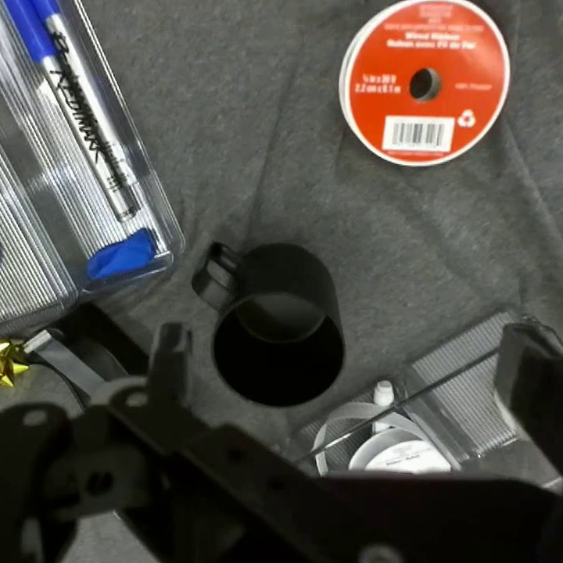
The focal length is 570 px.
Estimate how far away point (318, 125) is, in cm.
39.6
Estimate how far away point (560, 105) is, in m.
0.38
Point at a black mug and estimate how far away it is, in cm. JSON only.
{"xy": [277, 345], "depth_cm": 43.3}
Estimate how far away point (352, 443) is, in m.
0.48
